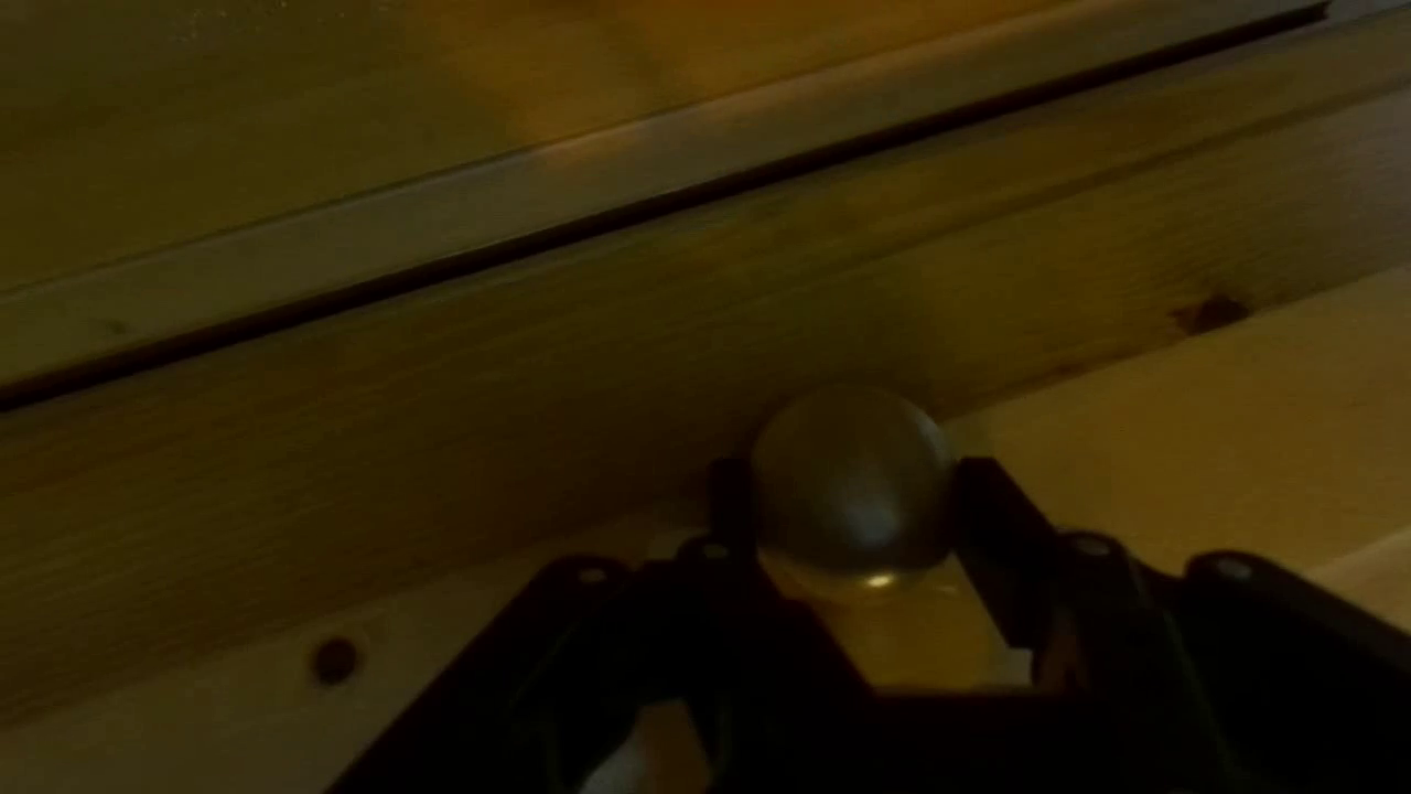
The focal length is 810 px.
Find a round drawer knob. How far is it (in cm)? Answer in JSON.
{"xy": [853, 472], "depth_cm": 16.4}
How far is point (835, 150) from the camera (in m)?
0.264
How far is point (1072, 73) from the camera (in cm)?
27.9
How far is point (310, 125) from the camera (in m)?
0.245
